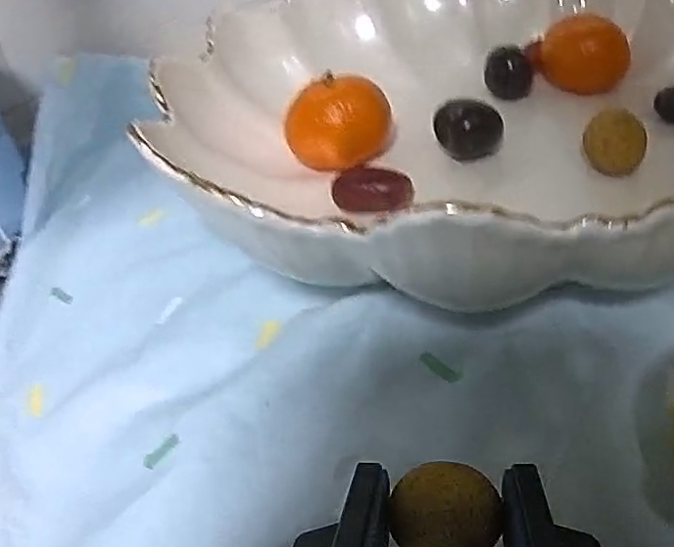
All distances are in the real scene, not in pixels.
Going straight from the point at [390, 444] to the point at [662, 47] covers 24.6 cm.
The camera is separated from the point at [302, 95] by 25.4 cm.
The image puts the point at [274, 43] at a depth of 30.1 cm.
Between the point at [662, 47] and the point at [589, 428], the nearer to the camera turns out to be the point at [589, 428].
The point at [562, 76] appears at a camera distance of 27.1 cm.
